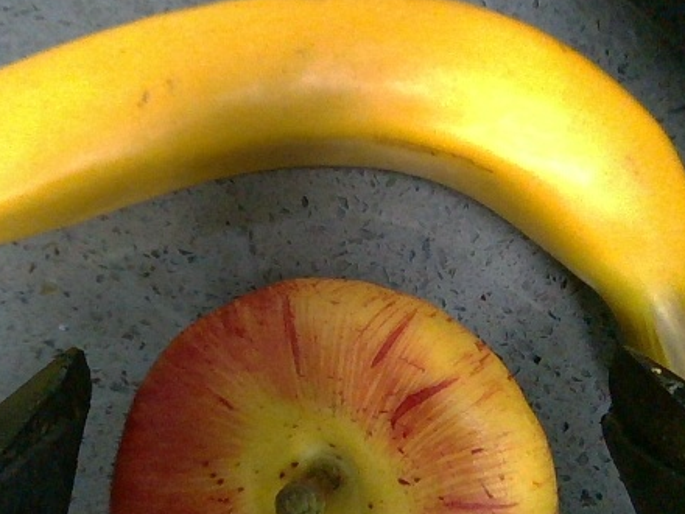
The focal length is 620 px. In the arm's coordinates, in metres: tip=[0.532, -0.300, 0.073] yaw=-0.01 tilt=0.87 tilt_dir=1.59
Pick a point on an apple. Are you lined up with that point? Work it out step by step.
Apple: pixel (335, 454)
Where the gripper would land, going straight down: (336, 359)
Gap right in the image ≈ -0.001 m
Gap up in the image ≈ -0.014 m
Image right, in the arm's axes = (cos(yaw), sin(yaw)) = (cos(-0.01), sin(-0.01)) = (1.000, -0.010)
Image up, in the arm's axes = (-sin(yaw), cos(yaw)) = (0.010, 1.000)
Move = gap right × image right + gap up × image up = -0.001 × (1.000, -0.010) + (-0.014) × (0.010, 1.000) = (-0.001, -0.014) m
New position = tip + move = (0.532, -0.300) + (-0.001, -0.014) = (0.531, -0.314) m
Length of the move = √((-0.001)² + (-0.014)²) = 0.014 m
Lined up (within 0.02 m)? 0.014 < 0.02, so yes
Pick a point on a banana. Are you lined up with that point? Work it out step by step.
Banana: pixel (299, 109)
Where the gripper would land, going straight down: (336, 359)
Gap right in the image ≈ -0.006 m
Gap up in the image ≈ 0.050 m
Image right, in the arm's axes = (cos(yaw), sin(yaw)) = (cos(-0.01), sin(-0.01)) = (1.000, -0.010)
Image up, in the arm's axes = (-sin(yaw), cos(yaw)) = (0.010, 1.000)
Move = gap right × image right + gap up × image up = -0.006 × (1.000, -0.010) + 0.050 × (0.010, 1.000) = (-0.005, 0.050) m
New position = tip + move = (0.532, -0.300) + (-0.005, 0.050) = (0.527, -0.250) m
Length of the move = √((-0.005)² + 0.050²) = 0.050 m
Lined up (within 0.02 m)? 0.050 ≥ 0.02, so no
